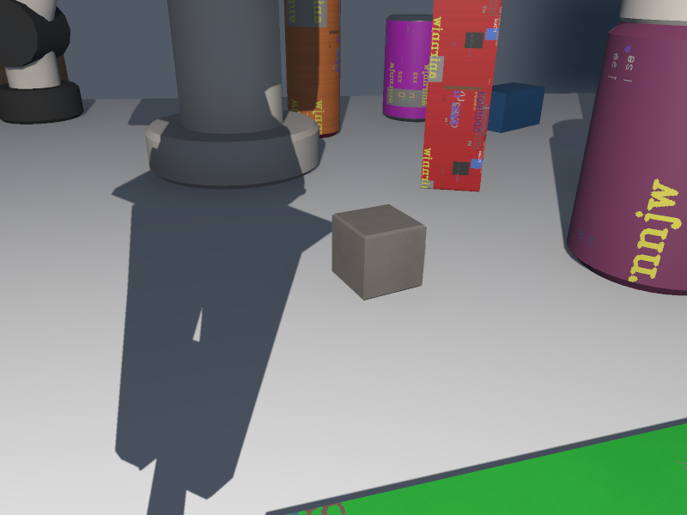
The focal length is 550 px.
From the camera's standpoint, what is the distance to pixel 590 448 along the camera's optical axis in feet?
0.538

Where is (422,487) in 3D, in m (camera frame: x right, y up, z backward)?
(0.021, -0.062, -0.151)

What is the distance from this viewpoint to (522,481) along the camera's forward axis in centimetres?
15.2

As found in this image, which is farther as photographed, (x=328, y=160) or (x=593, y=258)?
(x=328, y=160)

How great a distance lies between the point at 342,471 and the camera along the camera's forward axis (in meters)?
0.168

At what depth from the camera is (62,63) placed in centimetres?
280.3

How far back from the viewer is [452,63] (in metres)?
0.372

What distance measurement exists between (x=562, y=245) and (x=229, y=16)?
10.50 inches

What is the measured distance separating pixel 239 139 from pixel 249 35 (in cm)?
7.3

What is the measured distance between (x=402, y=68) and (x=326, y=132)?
12.8cm

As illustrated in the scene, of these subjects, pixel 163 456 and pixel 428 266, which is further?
pixel 428 266

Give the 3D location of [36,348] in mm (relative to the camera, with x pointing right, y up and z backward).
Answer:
(-124, -37, -224)

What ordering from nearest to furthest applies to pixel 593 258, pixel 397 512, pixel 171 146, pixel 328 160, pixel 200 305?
pixel 397 512 → pixel 200 305 → pixel 593 258 → pixel 171 146 → pixel 328 160

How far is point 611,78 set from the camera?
255 mm

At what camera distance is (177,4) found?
1.267 ft

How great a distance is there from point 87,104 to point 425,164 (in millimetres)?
507

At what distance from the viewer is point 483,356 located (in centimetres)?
22.2
